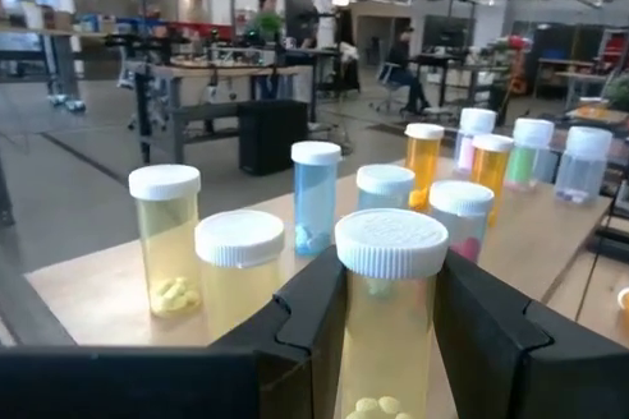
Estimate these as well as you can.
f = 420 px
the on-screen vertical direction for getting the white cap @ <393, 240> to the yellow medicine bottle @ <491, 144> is up
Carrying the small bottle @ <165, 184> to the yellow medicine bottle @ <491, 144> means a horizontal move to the right in the frame.
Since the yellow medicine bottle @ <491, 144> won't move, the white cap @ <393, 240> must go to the right in the image to meet it.
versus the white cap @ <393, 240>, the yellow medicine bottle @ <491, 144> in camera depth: farther
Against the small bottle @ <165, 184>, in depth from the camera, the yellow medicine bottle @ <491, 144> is farther.
